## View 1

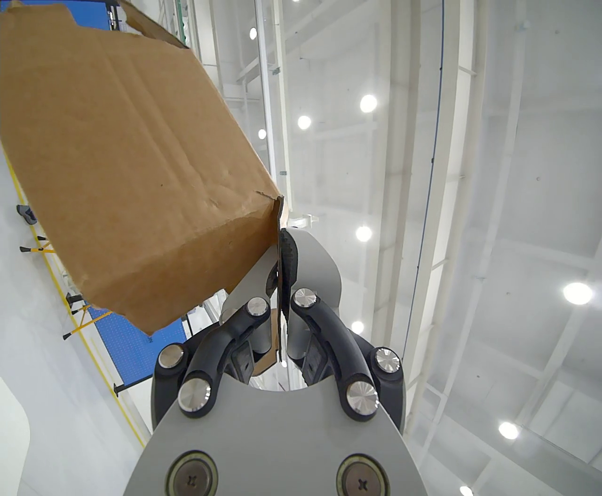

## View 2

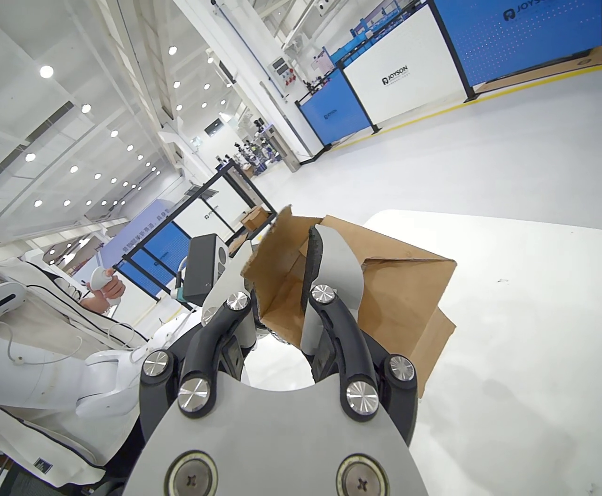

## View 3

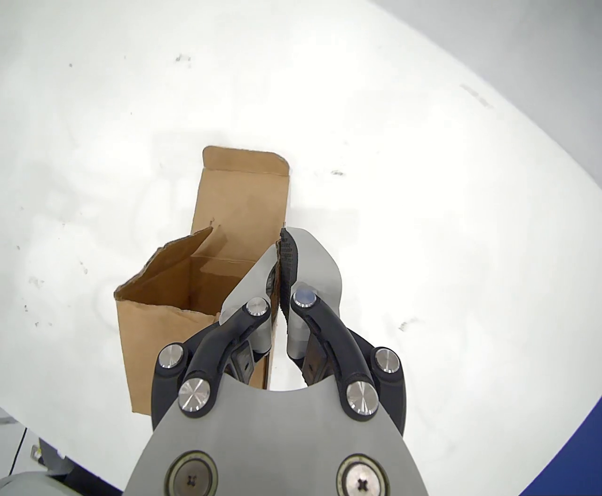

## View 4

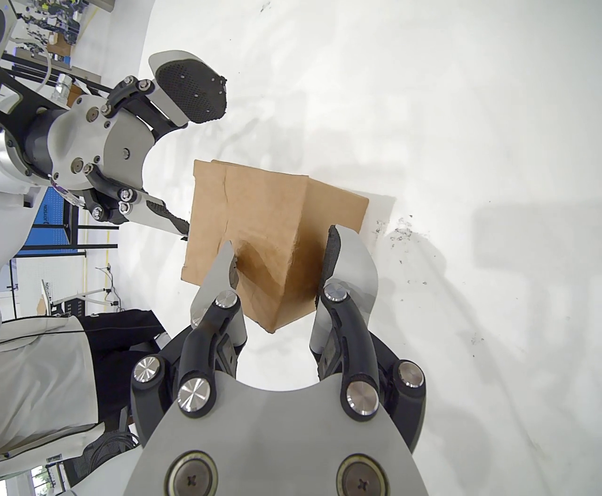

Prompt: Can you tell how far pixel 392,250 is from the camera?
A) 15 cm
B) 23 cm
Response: A

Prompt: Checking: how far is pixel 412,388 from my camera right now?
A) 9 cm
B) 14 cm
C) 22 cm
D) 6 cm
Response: D

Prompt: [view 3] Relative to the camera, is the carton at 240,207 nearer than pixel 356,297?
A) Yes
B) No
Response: A

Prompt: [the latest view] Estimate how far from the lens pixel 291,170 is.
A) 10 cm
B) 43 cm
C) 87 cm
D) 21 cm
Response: D

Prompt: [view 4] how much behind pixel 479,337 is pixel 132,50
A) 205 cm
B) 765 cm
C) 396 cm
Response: A

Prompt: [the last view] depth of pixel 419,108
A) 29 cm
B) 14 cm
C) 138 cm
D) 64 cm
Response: B

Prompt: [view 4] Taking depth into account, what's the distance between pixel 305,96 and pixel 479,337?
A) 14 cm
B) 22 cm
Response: B

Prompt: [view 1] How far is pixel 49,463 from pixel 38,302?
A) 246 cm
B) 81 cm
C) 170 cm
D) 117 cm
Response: D

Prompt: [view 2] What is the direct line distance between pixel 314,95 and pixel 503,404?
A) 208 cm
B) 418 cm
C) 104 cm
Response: B

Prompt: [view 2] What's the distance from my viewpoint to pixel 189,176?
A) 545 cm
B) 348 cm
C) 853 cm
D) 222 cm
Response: A

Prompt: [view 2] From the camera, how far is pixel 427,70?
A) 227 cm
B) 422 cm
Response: A

